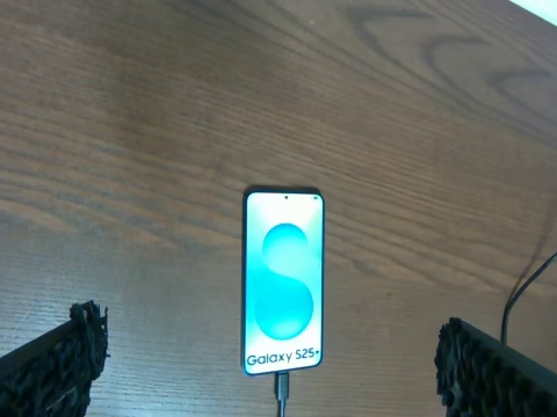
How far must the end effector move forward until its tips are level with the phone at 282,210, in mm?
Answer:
227
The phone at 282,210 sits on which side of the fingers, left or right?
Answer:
right
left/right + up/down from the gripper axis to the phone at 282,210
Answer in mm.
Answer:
right 10 and down 75
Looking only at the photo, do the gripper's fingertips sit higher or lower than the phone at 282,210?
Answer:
lower
